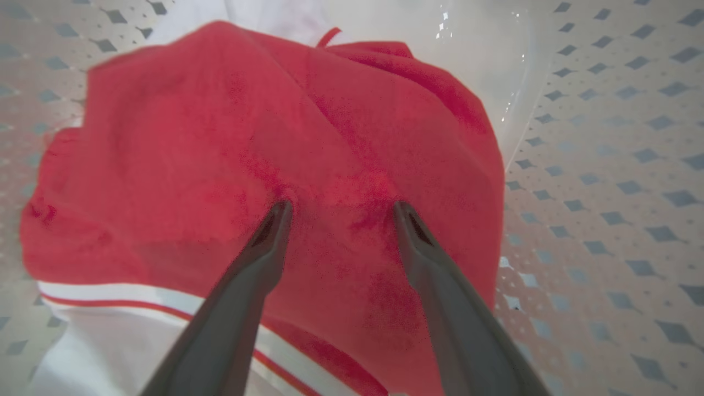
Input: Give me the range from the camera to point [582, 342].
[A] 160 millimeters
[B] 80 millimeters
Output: B
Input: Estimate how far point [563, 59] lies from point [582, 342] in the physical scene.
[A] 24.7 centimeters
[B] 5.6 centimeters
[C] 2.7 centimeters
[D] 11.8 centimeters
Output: D
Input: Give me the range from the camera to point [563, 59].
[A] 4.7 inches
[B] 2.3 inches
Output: A
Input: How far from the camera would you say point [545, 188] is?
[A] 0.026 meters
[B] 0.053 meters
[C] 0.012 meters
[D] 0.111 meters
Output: D
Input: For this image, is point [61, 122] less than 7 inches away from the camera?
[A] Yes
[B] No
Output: A
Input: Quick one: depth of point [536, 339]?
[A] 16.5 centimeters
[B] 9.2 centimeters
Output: B
